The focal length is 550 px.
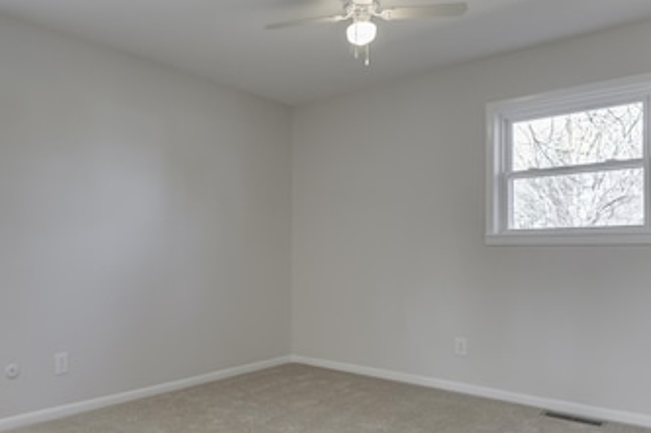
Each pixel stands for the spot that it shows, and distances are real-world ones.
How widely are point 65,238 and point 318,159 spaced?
8.70 ft

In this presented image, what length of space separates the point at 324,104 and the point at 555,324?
8.96 ft

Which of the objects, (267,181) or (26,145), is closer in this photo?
(26,145)

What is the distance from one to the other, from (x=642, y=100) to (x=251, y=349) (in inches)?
136

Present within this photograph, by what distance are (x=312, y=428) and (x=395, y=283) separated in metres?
1.78

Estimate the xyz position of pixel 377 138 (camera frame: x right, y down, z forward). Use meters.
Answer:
(0.40, -0.67, 5.08)

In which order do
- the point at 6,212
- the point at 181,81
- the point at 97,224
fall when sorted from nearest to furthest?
the point at 6,212, the point at 97,224, the point at 181,81

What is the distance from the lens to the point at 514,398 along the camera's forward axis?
430 centimetres

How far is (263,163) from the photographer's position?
5301mm

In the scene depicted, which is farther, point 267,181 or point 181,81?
point 267,181

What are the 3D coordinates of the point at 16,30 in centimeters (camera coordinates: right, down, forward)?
(-196, -118, 329)

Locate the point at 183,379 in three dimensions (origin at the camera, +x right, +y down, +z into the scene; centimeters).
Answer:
(-117, 134, 431)

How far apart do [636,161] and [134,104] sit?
3436 mm

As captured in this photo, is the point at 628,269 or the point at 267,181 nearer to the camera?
the point at 628,269

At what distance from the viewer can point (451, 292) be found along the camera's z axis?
464 centimetres

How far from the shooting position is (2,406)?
9.98 feet

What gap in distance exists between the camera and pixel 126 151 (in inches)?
156

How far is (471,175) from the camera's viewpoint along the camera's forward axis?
15.1 ft

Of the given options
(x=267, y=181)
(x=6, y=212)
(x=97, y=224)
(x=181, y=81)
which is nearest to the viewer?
(x=6, y=212)

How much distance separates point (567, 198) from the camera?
4.32 meters

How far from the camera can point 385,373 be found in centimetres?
491

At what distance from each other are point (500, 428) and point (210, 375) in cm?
226

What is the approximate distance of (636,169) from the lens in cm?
408
